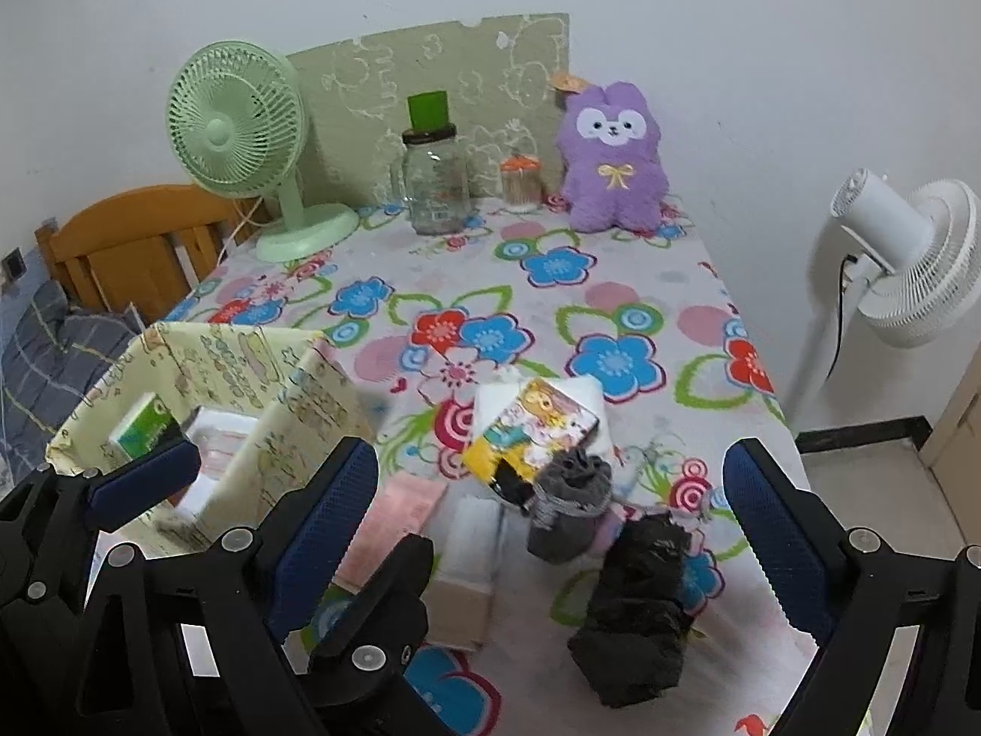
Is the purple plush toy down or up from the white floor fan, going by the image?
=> up
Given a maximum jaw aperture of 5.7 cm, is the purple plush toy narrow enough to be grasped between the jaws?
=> no
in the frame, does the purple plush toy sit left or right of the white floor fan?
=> left
